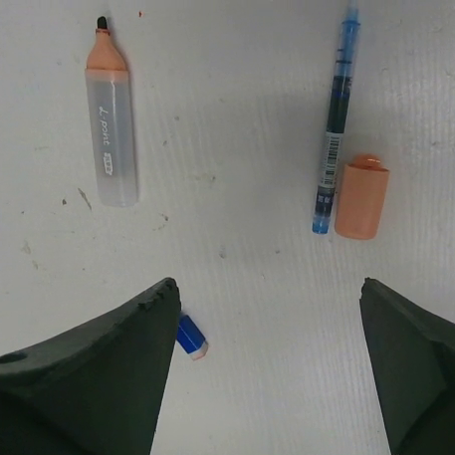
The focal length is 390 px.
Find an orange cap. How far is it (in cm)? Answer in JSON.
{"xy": [362, 194], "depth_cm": 20.3}
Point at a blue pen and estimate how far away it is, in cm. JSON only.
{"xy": [344, 65], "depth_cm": 19.4}
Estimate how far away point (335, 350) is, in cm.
26.4
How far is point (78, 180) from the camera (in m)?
0.249
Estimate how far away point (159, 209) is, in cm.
24.7
